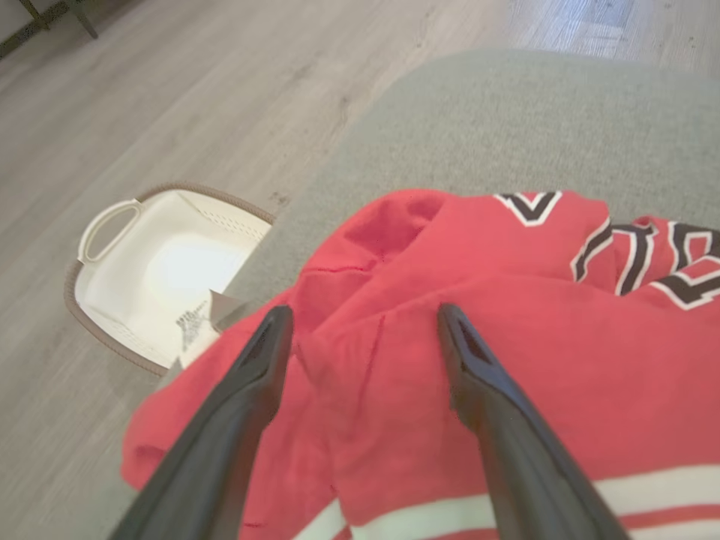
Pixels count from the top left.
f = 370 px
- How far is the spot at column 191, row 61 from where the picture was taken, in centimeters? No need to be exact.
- Roughly 107 centimeters from the viewpoint.
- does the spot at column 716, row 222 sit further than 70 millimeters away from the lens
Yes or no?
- yes
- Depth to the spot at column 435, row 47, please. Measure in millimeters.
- The spot at column 435, row 47 sits about 921 millimeters away.
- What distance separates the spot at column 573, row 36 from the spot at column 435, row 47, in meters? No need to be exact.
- It comes to 0.33 meters.
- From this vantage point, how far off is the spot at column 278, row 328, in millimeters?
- Depth: 92 millimeters.
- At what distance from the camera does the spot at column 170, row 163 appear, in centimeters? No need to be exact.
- Roughly 85 centimeters from the viewpoint.
